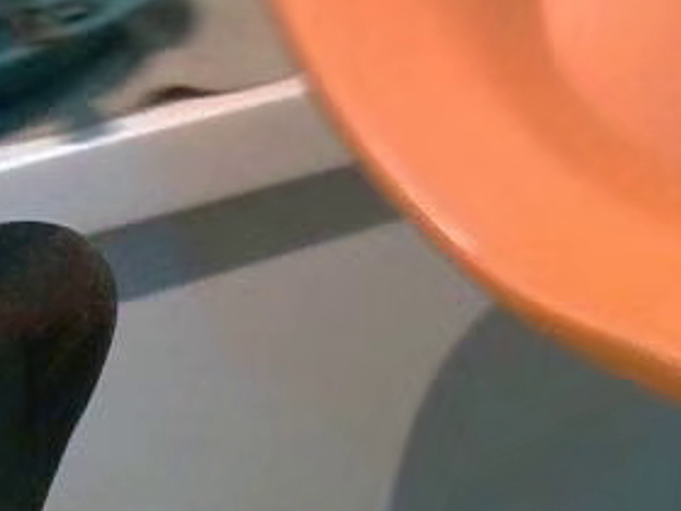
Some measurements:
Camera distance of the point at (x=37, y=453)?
~8.5 cm.
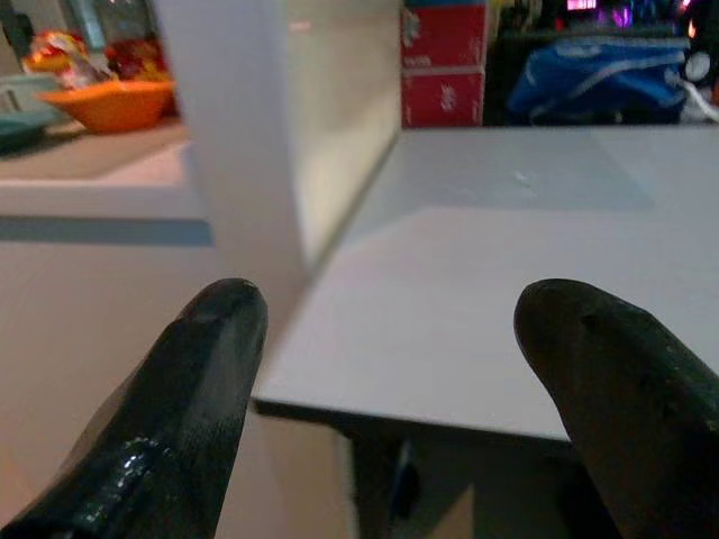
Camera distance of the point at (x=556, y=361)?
~8.8 cm.
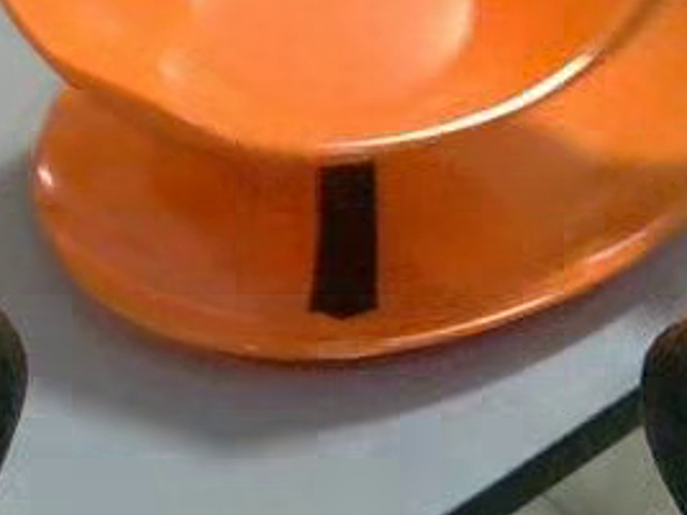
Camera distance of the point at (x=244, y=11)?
~32.4 cm.
